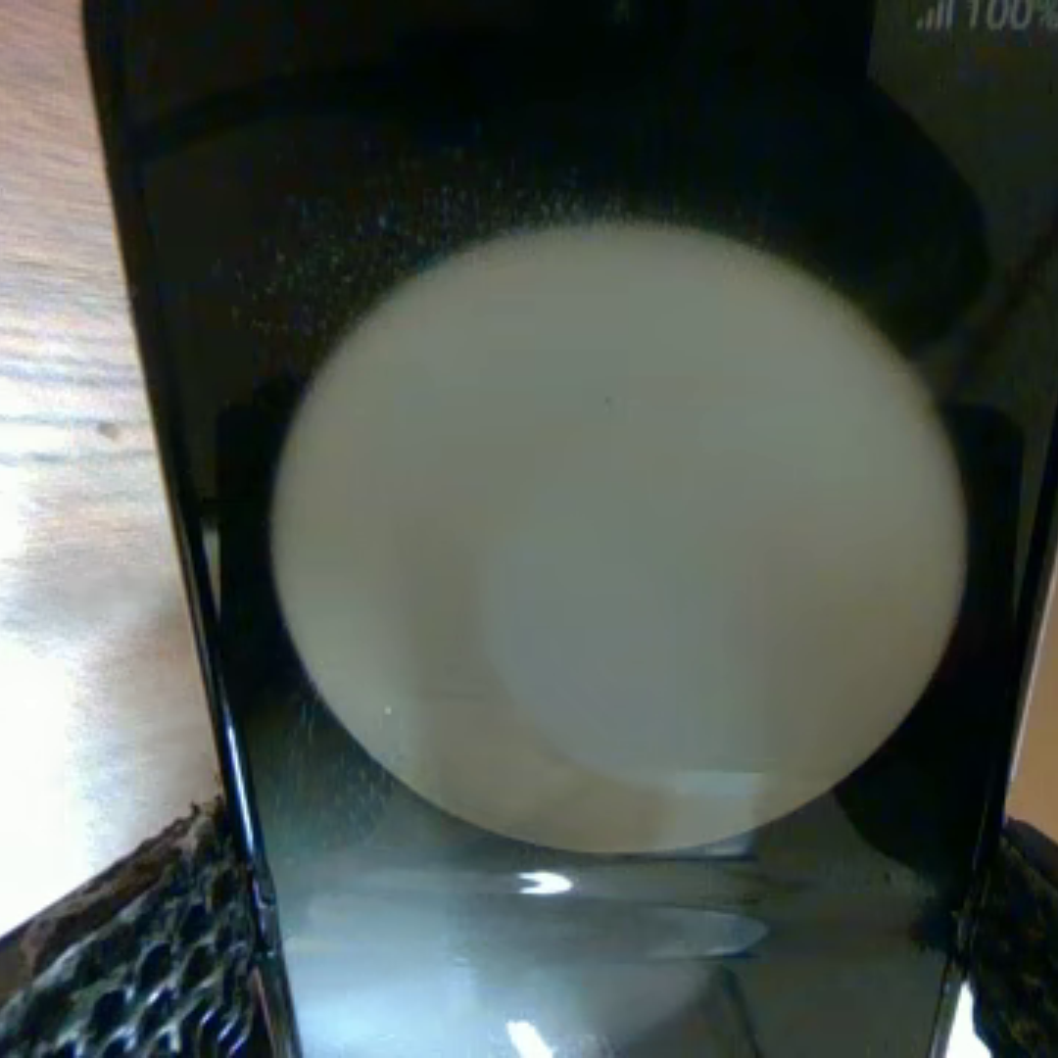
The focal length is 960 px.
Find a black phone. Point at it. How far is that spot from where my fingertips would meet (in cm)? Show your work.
Where the fingertips would meet: pixel (621, 869), depth ≈ 9.5 cm
Black phone: pixel (894, 136), depth ≈ 6.8 cm
Forward = object depth - fingertip depth = 6.8 - 9.5 = -2.7 cm
Right of the fingertips ≈ 2.0 cm
Down from the fingertips ≈ -6.2 cm
Distance = sqrt(forward^2 + right^2 + down^2) = sqrt((-2.7)^2 + 2.0^2 + (-6.2)^2) = 7.1 cm
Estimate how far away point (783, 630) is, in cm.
8.1
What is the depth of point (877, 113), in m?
0.067
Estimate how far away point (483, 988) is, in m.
0.096
